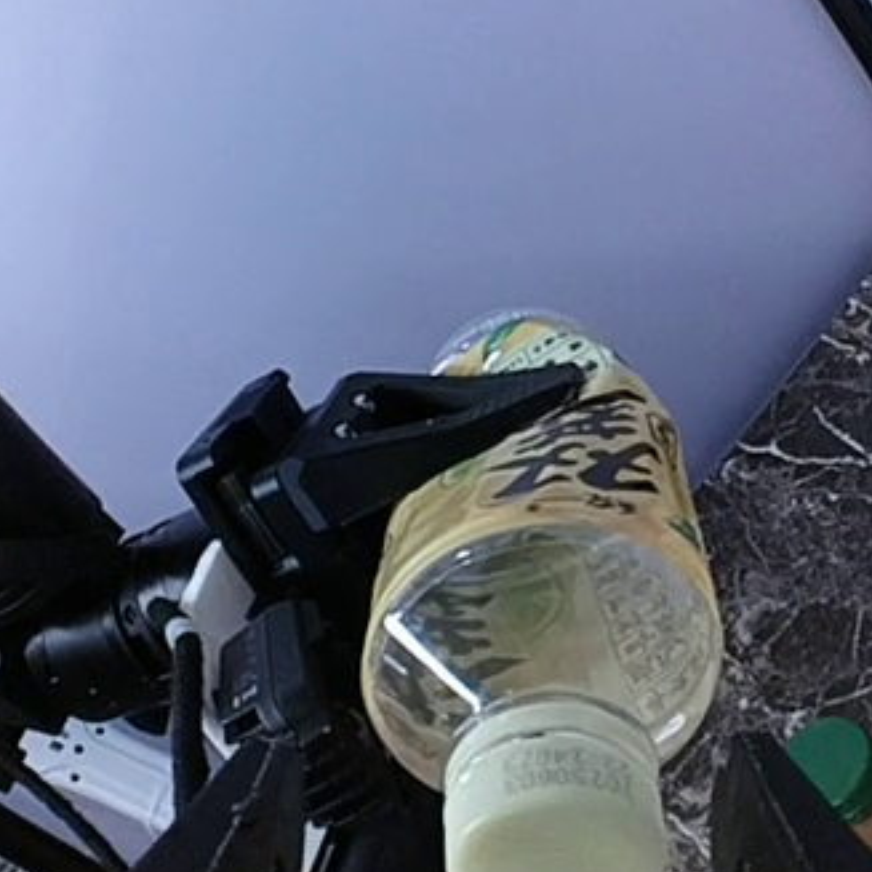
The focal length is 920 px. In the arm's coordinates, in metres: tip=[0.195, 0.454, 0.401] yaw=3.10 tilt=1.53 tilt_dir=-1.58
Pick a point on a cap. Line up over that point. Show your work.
Cap: pixel (548, 828)
Going straight down, the gripper lands at: (599, 831)
Offset right in the image ≈ -0.005 m
Offset up in the image ≈ 0.001 m
Image right, in the arm's axes = (cos(yaw), sin(yaw)) = (cos(3.10), sin(3.10)) = (-0.999, 0.042)
Image up, in the arm's axes = (-sin(yaw), cos(yaw)) = (-0.042, -0.999)
Move = offset right × image right + offset up × image up = -0.005 × (-0.999, 0.042) + 0.001 × (-0.042, -0.999) = (0.005, -0.001) m
Target = tip + move = (0.195, 0.454) + (0.005, -0.001) = (0.200, 0.453) m
Distance to move = √(0.005² + (-0.001)²) = 0.005 m
Lined up already (within 0.02 m)? 0.005 < 0.02, so yes
